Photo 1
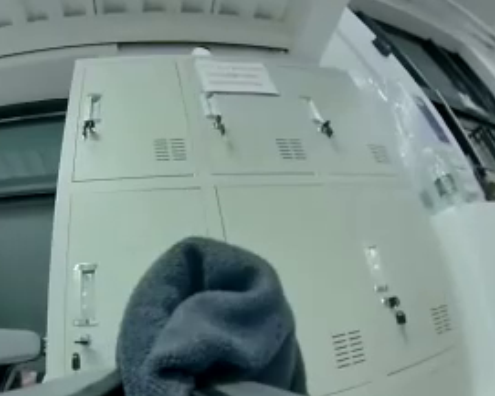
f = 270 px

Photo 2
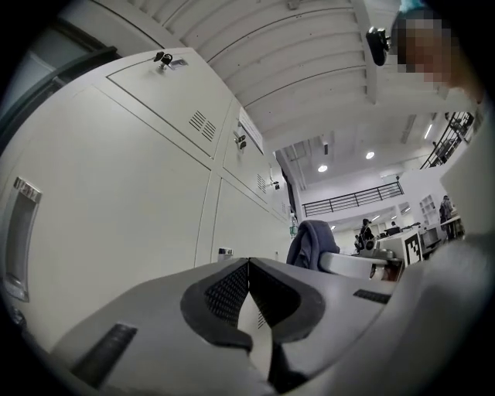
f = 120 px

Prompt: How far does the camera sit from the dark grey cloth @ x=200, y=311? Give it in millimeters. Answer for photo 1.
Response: 90 mm.

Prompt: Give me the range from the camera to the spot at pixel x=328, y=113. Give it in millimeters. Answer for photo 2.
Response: 1254 mm.

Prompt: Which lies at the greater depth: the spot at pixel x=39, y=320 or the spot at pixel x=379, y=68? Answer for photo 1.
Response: The spot at pixel x=379, y=68.

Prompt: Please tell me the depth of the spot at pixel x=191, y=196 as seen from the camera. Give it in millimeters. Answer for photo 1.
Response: 551 mm.

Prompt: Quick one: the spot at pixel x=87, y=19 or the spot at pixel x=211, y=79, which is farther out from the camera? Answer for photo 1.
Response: The spot at pixel x=87, y=19.

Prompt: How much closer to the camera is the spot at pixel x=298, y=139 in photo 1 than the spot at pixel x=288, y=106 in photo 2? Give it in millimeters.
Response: 552 mm.

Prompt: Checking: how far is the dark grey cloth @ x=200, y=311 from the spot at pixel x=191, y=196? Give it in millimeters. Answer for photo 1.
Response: 474 mm.

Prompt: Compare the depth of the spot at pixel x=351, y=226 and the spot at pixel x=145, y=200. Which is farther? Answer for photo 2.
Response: The spot at pixel x=351, y=226.

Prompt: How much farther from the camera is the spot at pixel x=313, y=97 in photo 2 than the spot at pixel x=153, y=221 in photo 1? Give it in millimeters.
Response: 629 mm.

